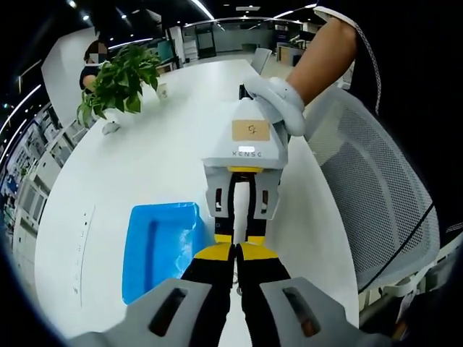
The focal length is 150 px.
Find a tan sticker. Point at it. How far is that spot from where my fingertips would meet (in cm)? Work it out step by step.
Where the fingertips would meet: pixel (238, 245), depth ≈ 11.6 cm
Tan sticker: pixel (251, 130), depth ≈ 9.8 cm
Forward = object depth - fingertip depth = 9.8 - 11.6 = -1.8 cm
Right of the fingertips ≈ 0.8 cm
Down from the fingertips ≈ -8.8 cm
Straight-line distance = √(forward² + right² + down²) = √((-1.8)² + 0.8² + (-8.8)²) = 9.0 cm
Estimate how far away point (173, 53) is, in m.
1.209
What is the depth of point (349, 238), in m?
0.225
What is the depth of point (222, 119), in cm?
10.0
